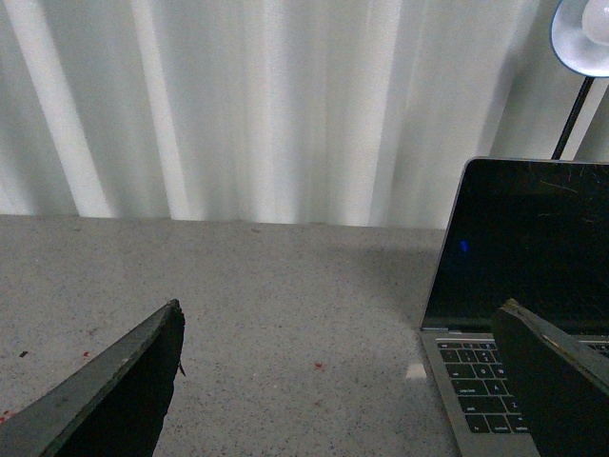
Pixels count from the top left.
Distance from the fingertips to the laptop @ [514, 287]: 14.5 inches.
